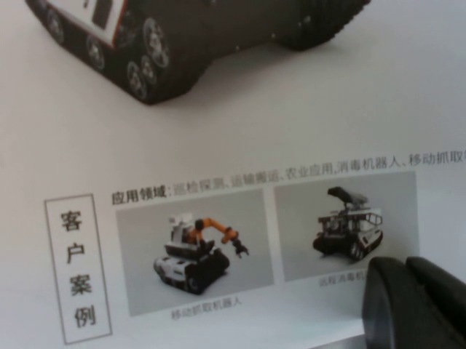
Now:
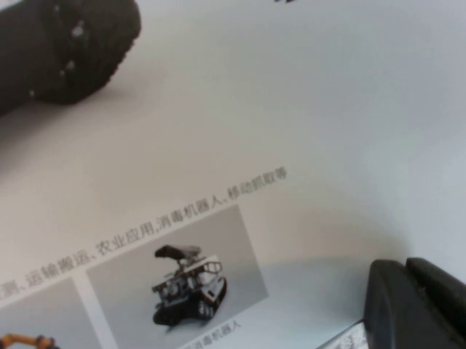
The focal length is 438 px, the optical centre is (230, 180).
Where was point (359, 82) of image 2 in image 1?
out of view
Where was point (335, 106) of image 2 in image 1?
out of view
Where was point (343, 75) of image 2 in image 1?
out of view
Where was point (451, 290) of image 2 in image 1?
on the gripper
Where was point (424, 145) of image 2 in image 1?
out of view
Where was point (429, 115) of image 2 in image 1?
out of view
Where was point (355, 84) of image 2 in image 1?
out of view
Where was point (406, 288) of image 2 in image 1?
on the gripper
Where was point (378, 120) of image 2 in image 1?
out of view
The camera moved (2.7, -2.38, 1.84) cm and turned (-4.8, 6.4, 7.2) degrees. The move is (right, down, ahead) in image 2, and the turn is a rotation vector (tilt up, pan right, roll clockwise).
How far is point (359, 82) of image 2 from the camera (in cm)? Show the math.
Same point in image 1: out of view, so can't triangulate
Estimated depth: about 11.3 cm
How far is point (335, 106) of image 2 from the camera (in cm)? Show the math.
Same point in image 1: out of view, so can't triangulate
Estimated depth: about 11.1 cm
